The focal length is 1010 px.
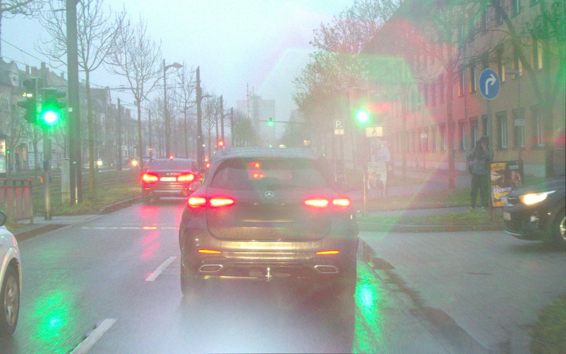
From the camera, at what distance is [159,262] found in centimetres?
957

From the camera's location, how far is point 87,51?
1298 inches

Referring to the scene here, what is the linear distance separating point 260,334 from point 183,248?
110cm

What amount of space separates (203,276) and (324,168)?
154 centimetres

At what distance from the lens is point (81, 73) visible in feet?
93.1

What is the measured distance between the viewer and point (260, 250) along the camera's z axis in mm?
9651

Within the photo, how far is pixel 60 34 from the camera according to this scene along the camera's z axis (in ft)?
110

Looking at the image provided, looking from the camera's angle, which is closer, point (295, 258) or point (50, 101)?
point (295, 258)

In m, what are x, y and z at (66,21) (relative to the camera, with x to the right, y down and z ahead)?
(-7.08, -4.97, 33.26)

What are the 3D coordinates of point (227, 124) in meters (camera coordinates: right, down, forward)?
(-0.51, -0.46, 9.63)

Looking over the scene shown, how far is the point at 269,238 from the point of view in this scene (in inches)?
381

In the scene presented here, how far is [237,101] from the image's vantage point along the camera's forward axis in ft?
31.7

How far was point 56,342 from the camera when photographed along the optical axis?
27.8ft

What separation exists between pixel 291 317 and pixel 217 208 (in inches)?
49.4

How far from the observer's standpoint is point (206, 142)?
968cm

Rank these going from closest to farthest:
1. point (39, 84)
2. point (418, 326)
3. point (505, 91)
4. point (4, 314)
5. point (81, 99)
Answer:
point (4, 314) < point (418, 326) < point (505, 91) < point (39, 84) < point (81, 99)

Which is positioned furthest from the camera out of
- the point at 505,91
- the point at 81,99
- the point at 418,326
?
the point at 81,99

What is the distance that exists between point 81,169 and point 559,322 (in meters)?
21.7

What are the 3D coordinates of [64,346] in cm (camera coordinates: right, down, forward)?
(-174, 138, 811)

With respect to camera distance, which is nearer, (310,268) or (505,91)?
(310,268)

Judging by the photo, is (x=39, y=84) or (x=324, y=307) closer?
(x=324, y=307)

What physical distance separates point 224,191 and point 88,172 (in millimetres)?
19422

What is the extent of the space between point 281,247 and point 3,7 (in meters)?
14.6
